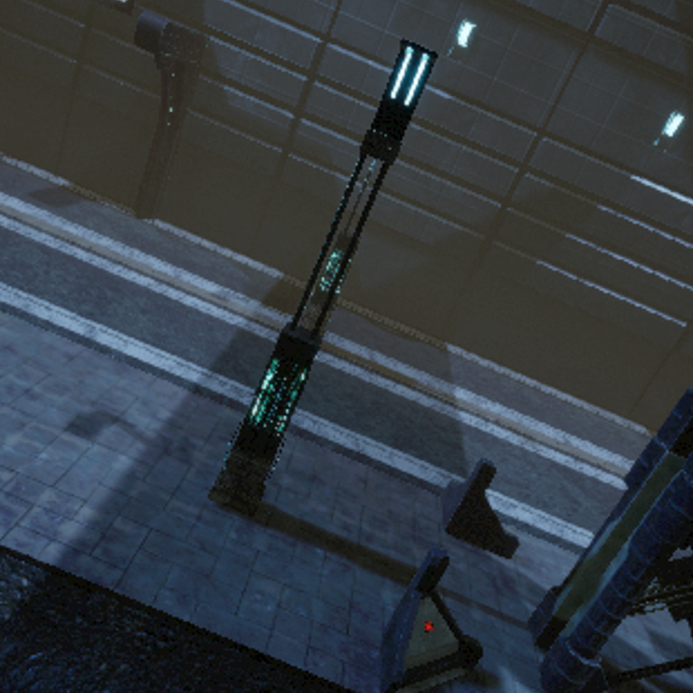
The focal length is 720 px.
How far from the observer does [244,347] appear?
14331 mm

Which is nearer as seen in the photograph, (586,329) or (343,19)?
(343,19)

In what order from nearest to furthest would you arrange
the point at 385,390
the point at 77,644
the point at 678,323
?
the point at 77,644
the point at 385,390
the point at 678,323

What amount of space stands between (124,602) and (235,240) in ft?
49.2

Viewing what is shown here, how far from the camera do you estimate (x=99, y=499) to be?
318 inches

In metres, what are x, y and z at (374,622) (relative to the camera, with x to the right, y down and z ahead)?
(0.31, 3.24, 8.11)

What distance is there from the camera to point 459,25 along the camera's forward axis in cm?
1884

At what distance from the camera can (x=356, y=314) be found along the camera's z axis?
20.0 metres

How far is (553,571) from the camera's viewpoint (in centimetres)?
1105

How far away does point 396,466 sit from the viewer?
12.2 metres

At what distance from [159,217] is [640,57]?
515 inches

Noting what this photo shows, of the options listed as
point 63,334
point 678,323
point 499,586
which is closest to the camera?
point 499,586

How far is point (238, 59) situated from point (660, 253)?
12191 mm

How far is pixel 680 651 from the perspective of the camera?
34.1 ft

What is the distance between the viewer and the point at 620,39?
60.7 ft

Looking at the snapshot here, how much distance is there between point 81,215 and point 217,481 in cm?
1152

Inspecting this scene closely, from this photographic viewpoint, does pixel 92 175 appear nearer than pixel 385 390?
No

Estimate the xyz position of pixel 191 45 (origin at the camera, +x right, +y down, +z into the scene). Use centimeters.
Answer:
(-387, -725, 1803)

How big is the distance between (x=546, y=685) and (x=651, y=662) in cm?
255

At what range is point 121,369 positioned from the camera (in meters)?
11.3

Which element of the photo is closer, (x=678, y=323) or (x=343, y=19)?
(x=343, y=19)

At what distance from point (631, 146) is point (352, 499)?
1348cm

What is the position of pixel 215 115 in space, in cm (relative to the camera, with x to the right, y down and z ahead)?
(-358, -611, 1965)
